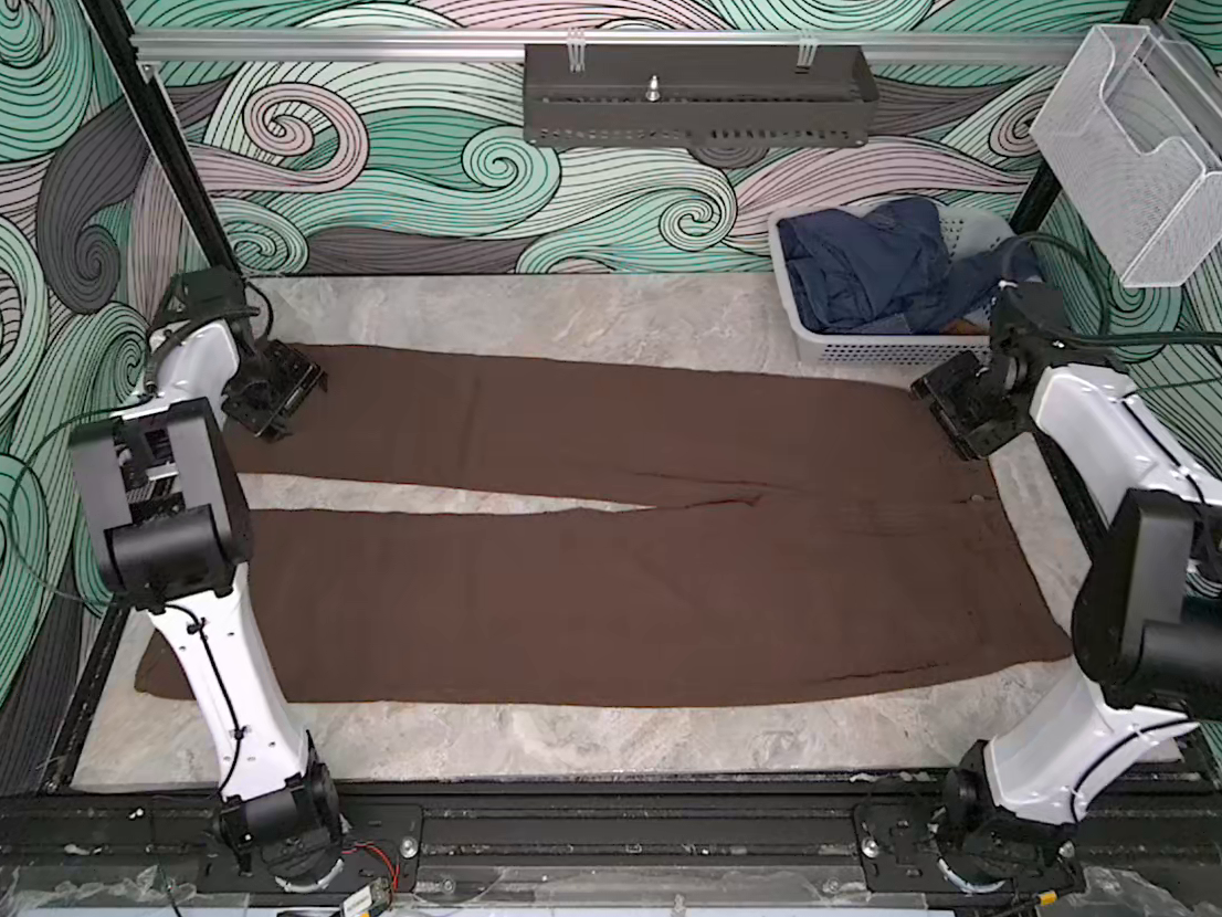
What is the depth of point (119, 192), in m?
0.998
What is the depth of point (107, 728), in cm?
82.0
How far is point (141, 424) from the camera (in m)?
0.579
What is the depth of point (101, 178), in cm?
95.8
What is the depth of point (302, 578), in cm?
92.3
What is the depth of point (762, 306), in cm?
122.0
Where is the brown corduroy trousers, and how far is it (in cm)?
(839, 562), 92.8 cm
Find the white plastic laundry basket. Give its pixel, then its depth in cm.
(962, 229), 120.9 cm
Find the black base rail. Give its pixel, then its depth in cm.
(985, 826), 65.0 cm
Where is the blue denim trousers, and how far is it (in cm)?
(884, 266), 114.8 cm
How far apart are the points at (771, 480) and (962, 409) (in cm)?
25.9
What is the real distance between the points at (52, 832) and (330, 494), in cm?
41.5
